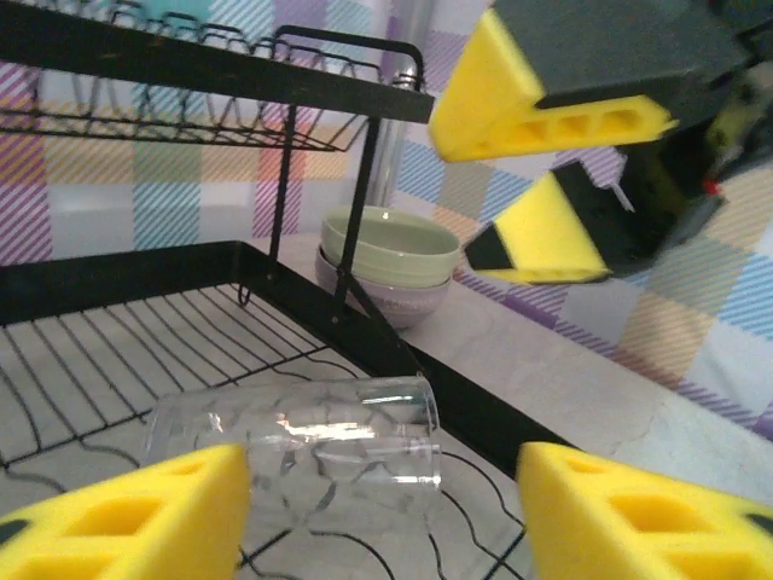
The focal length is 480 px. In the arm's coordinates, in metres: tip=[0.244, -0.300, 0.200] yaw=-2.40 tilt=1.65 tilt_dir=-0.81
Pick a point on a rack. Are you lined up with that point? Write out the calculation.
Rack: at (111, 332)
Spot straight below the gripper: below the picture
Error right in the picture ≈ -0.189 m
Error up in the picture ≈ 0.267 m
Picture right, in the arm's axes = (cos(yaw), sin(yaw)) = (cos(-2.40), sin(-2.40)) = (-0.737, -0.675)
Picture up, in the arm's axes = (-sin(yaw), cos(yaw)) = (0.675, -0.737)
Move = error right × picture right + error up × picture up = -0.189 × (-0.737, -0.675) + 0.267 × (0.675, -0.737) = (0.320, -0.069) m
Target = tip + move = (0.244, -0.300) + (0.320, -0.069) = (0.564, -0.369) m
Length of the move = √(0.320² + (-0.069)²) = 0.327 m
Lined up (within 0.02 m)? 0.327 ≥ 0.02, so no
